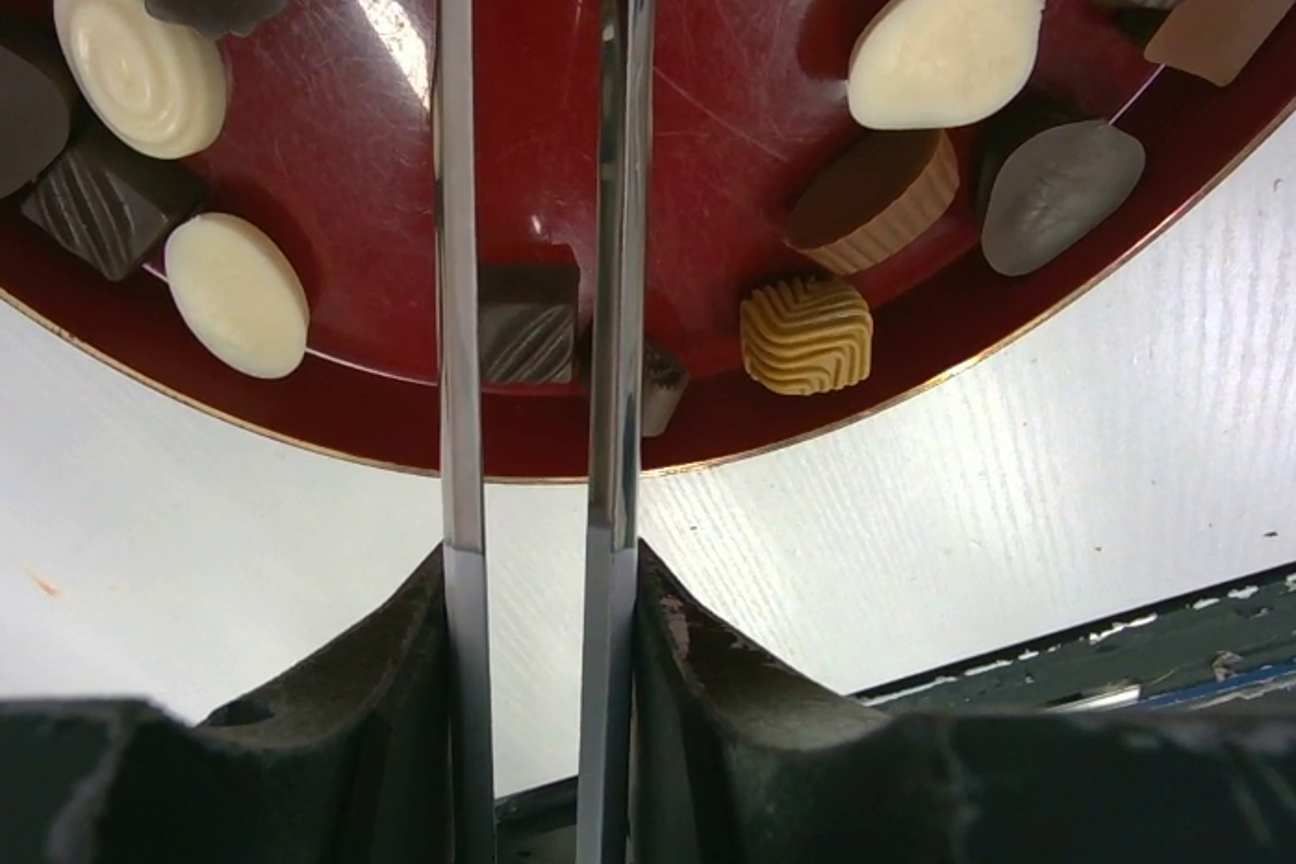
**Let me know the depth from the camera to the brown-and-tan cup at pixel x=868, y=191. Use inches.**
Roughly 6.5in from the viewpoint.

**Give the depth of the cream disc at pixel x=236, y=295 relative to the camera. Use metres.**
Looks like 0.175m.

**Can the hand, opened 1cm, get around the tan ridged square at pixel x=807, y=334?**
Nope.

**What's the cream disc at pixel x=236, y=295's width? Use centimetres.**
It measures about 3.8cm.

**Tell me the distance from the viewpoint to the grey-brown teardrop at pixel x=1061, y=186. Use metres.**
It's about 0.163m away.

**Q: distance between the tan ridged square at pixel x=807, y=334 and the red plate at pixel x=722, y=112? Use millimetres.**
Best guess: 51mm.

